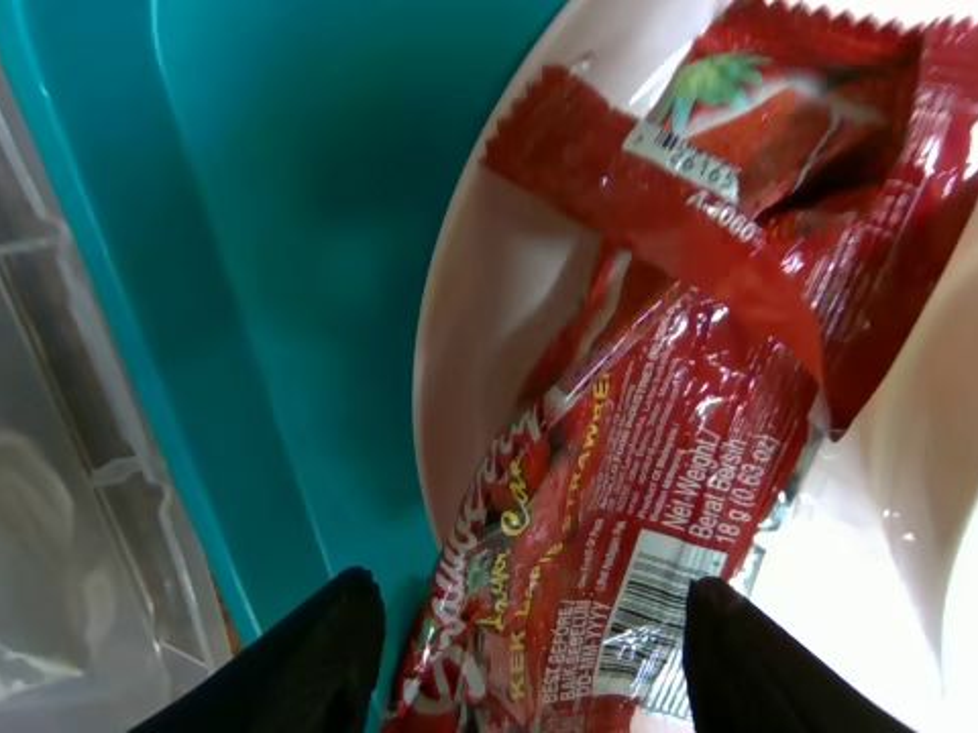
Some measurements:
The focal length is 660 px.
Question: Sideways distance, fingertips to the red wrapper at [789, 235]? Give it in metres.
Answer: Right 0.034 metres.

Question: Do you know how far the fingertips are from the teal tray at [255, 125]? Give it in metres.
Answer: Around 0.089 metres.

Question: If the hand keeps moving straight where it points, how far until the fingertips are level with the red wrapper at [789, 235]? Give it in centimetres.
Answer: Around 1.3 centimetres.

